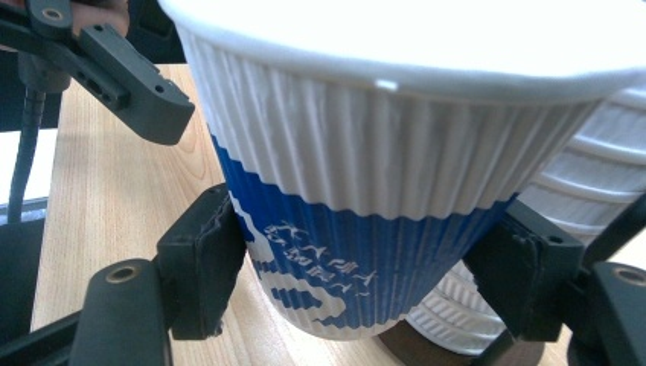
Am I right that the point at x=236, y=339 is closer to the camera than the point at x=383, y=279, or not? Answer yes or no.

no

What is the distance between the camera and the point at x=601, y=226? Answer in mm. Digits only.

108

Which is nearer to us in this shot, the point at x=168, y=170 or the point at x=287, y=336?

point at x=287, y=336

How far is the point at x=203, y=299 from where the picture was taken? Answer in mm. Digits only.

68

